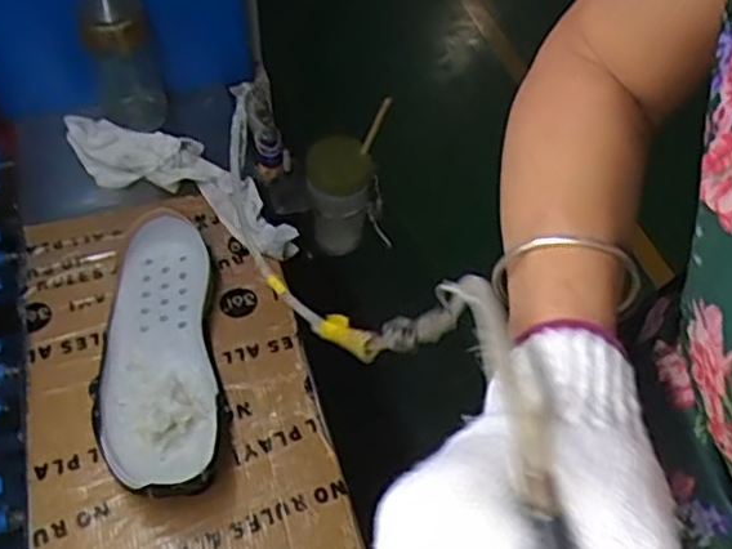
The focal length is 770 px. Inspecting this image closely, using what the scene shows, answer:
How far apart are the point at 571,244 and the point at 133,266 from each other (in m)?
0.441

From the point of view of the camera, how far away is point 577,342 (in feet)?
0.903

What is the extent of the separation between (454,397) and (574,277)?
508 mm

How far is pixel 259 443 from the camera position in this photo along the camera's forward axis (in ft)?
1.985

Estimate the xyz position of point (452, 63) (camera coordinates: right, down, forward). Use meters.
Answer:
(0.204, -0.496, 1.828)

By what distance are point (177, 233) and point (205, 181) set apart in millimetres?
76

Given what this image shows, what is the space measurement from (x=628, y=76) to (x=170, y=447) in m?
0.403

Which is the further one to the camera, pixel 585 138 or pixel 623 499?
pixel 585 138

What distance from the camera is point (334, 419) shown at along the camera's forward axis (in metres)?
0.754

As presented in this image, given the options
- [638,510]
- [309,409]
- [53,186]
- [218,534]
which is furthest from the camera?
[53,186]

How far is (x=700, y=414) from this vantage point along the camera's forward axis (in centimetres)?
31.7

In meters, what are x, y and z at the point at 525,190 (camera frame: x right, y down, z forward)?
(0.070, -0.037, 0.344)

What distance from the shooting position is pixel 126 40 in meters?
0.677

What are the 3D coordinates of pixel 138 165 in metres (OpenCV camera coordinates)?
(-0.216, -0.103, 0.731)

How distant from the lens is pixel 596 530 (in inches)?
8.45

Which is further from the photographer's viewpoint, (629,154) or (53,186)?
(53,186)

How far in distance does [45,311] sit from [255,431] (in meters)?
0.214

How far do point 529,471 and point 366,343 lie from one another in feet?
0.891

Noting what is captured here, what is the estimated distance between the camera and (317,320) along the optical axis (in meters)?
0.518

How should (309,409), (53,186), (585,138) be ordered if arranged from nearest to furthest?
(585,138)
(309,409)
(53,186)

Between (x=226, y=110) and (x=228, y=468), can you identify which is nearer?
(x=228, y=468)

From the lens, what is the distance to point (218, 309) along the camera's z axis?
2.206 feet

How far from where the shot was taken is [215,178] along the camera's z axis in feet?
2.367
